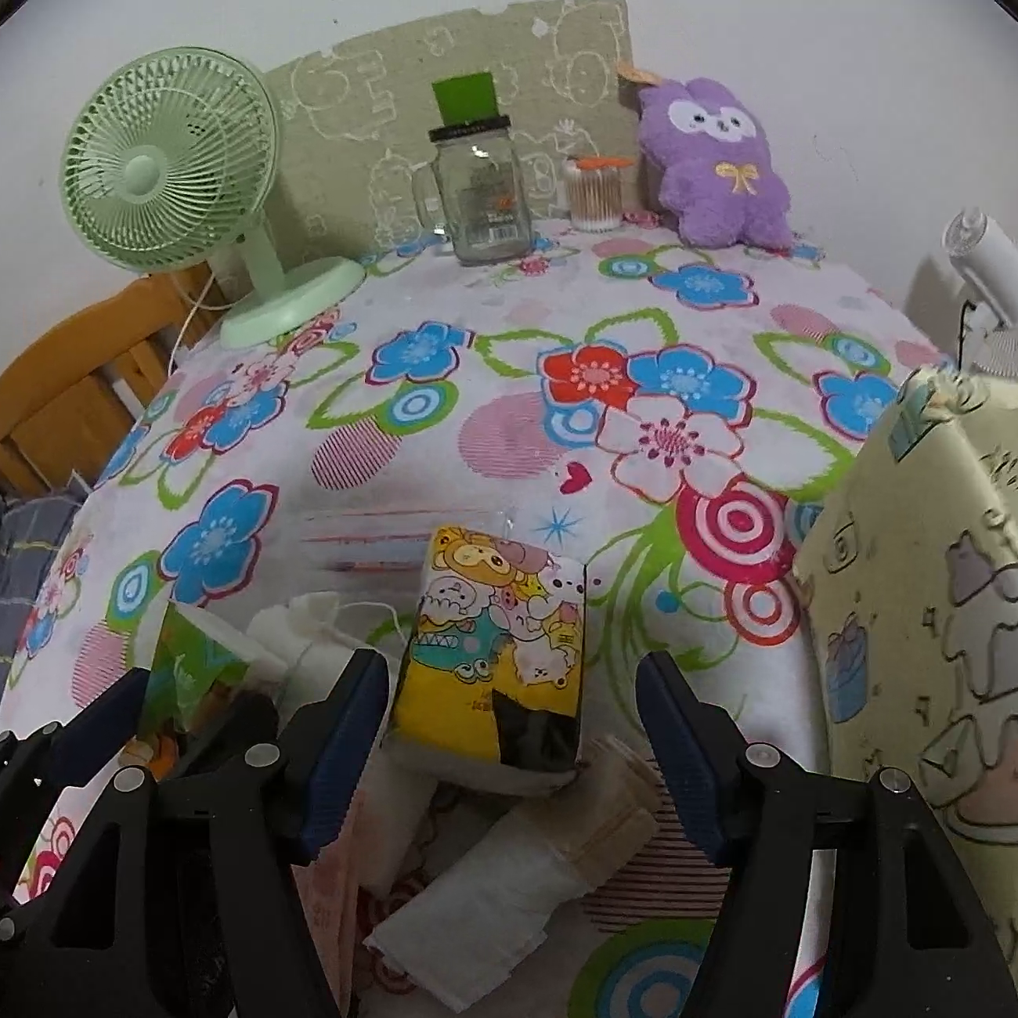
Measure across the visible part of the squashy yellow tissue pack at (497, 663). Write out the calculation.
True span ≈ 4.7 cm
Endpoints: (408, 644), (582, 682)
Apparent span = √((582 − 408)² + (682 − 644)²) = 178 px
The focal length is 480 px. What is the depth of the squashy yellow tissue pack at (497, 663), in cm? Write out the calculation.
Depth = focal length × true span ÷ apparent span = 480 × 4.7 ÷ 178 = 12.7 cm
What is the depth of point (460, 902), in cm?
9.9
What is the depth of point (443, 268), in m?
0.405
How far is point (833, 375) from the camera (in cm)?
22.4
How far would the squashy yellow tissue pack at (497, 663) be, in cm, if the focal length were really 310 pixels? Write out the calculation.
Depth = focal length × true span ÷ apparent span = 310 × 4.7 ÷ 178 = 8.2 cm
